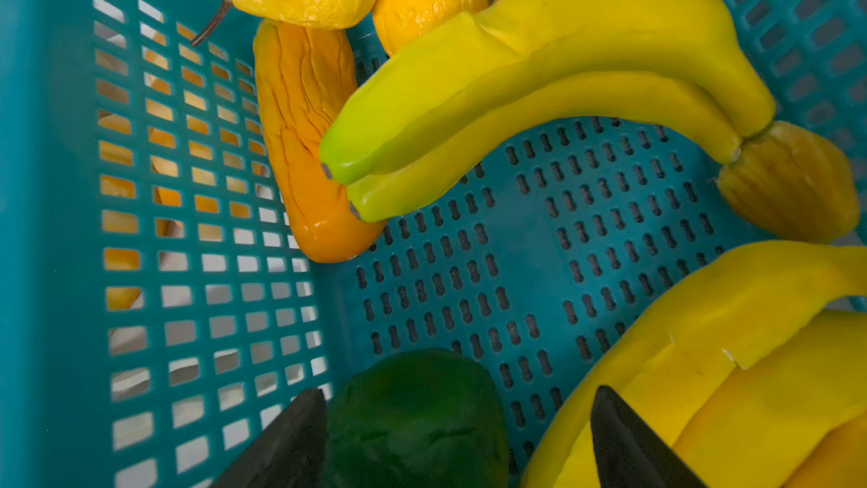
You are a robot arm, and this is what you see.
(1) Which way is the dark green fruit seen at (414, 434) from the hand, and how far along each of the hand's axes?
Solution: left by 11 millimeters, then down by 10 millimeters, then forward by 1 millimeter
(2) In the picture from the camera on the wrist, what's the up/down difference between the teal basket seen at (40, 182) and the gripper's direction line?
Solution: up by 52 millimeters
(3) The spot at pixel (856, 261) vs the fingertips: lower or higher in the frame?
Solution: higher
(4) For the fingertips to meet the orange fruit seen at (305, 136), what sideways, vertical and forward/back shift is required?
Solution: left by 62 millimeters, then up by 45 millimeters, then forward by 87 millimeters
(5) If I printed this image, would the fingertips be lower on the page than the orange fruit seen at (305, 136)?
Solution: yes
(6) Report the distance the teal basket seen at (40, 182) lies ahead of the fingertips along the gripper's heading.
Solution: approx. 24 millimeters
